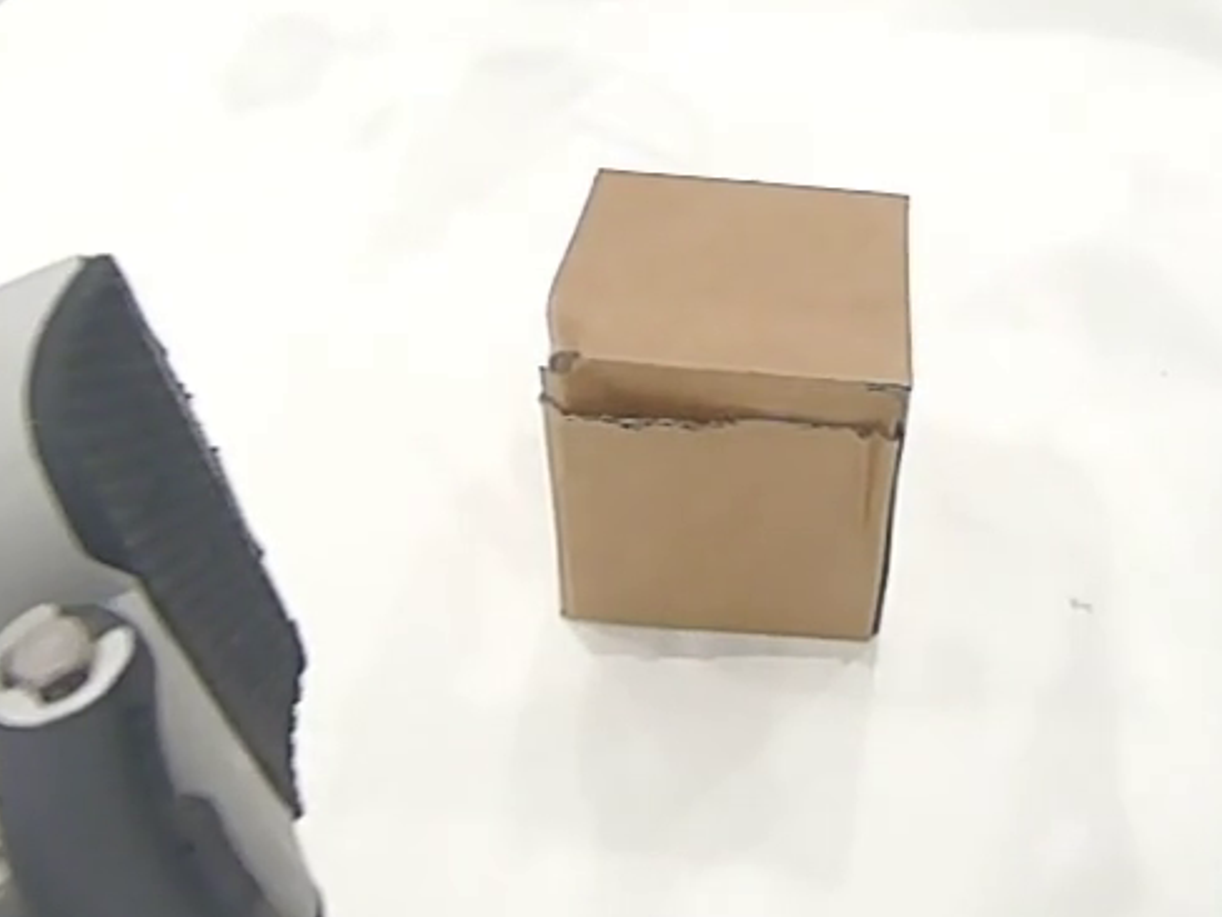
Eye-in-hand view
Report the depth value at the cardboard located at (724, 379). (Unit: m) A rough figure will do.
0.24m.
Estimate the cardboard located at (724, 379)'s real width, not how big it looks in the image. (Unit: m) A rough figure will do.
0.07m.
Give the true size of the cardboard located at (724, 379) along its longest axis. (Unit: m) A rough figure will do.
0.11m.
